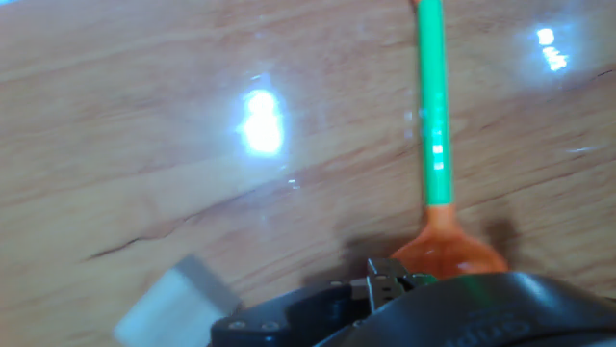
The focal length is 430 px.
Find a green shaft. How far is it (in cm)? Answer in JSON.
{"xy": [433, 54], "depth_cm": 35.3}
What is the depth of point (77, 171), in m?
0.370
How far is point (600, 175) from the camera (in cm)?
38.2
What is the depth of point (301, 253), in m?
0.375
